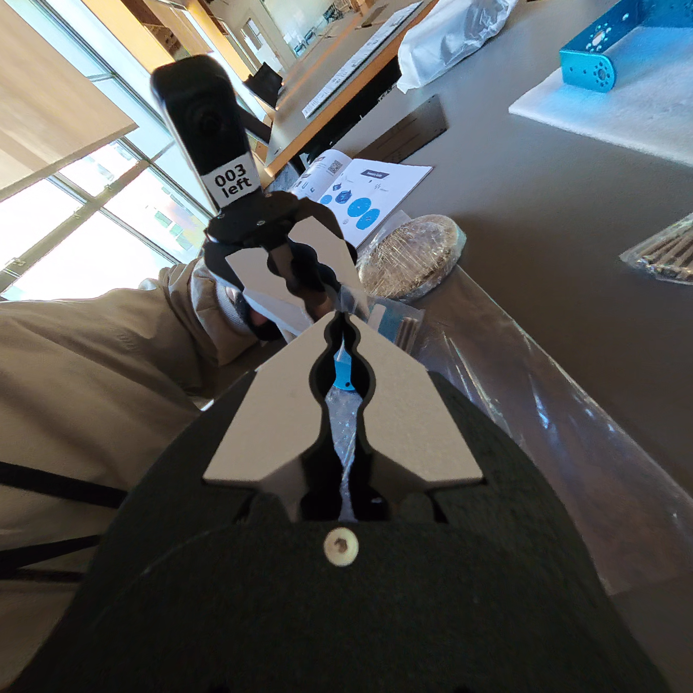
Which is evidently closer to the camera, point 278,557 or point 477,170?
point 278,557

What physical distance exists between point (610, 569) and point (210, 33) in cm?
756.4

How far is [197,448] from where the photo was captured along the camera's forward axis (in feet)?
0.23

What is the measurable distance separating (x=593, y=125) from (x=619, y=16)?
0.10m

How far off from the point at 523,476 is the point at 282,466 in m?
0.05

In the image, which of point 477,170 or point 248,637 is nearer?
point 248,637

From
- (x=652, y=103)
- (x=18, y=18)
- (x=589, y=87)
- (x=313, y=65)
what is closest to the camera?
(x=652, y=103)

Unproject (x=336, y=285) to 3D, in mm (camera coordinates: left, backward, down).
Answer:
(6, -168, -35)

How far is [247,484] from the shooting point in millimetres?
63

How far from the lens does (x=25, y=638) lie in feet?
0.70

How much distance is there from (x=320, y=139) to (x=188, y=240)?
2693 mm

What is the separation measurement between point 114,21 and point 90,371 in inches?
197.71

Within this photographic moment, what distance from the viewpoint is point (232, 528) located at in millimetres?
52

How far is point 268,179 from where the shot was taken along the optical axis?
14.650 feet

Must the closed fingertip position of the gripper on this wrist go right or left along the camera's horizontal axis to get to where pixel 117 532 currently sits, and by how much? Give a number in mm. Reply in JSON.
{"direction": "left", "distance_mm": 43}

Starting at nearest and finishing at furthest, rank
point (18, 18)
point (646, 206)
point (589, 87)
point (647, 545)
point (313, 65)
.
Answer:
point (647, 545), point (646, 206), point (589, 87), point (313, 65), point (18, 18)

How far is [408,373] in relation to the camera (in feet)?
0.31

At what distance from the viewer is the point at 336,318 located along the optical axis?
4.93 inches

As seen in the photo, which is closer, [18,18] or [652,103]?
[652,103]

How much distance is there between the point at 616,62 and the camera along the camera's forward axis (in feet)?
0.75

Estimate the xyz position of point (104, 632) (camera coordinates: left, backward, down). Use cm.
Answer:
(3.4, -4.1, 4.0)

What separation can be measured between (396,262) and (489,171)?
0.12 m

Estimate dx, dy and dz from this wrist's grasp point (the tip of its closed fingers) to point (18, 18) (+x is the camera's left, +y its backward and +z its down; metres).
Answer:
(2.530, -2.091, -2.515)

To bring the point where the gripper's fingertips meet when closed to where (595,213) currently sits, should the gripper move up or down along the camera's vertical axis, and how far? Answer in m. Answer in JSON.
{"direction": "up", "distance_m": 0.067}

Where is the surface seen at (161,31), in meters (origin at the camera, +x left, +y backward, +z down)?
(2.415, -3.795, -4.111)

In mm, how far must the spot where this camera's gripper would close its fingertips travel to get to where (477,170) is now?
231

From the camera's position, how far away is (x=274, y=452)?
0.07 meters
